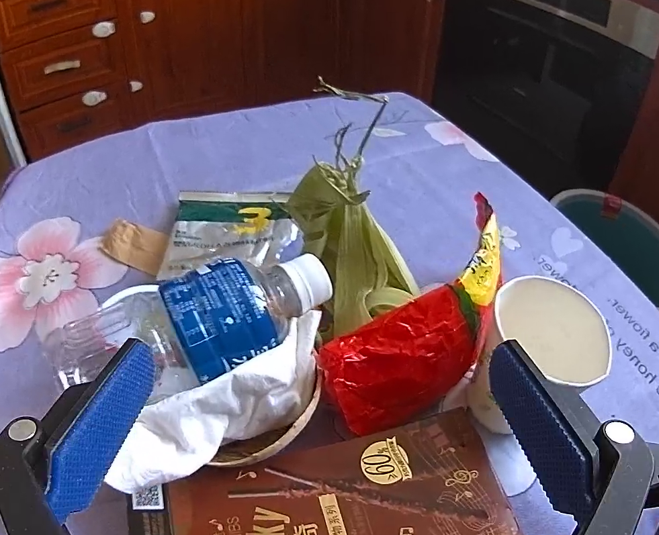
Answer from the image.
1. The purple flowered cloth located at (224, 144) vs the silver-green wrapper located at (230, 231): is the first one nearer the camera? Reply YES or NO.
NO
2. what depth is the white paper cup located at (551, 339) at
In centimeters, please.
~20.3 cm
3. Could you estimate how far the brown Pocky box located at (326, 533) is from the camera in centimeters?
~17.1 cm
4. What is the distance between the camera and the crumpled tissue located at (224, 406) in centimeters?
~18.8 cm
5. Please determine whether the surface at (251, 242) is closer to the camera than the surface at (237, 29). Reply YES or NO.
YES
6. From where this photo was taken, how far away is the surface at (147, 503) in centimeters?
~17.3 cm
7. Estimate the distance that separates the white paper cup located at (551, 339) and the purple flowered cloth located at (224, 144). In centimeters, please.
~40.2 cm
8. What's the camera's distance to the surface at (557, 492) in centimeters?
~6.8 cm
